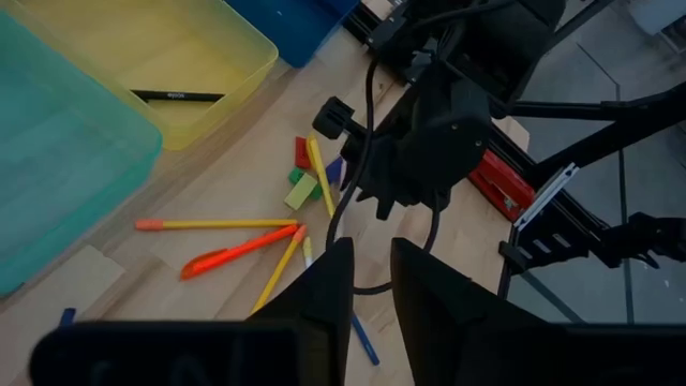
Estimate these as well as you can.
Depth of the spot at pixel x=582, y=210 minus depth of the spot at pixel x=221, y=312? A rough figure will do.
Approximately 0.40 meters
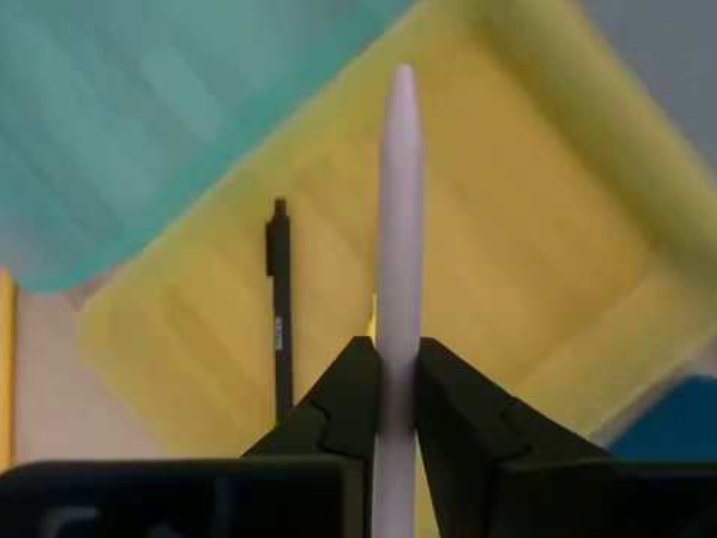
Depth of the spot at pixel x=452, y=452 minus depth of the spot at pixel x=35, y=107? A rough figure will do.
Approximately -0.19 meters
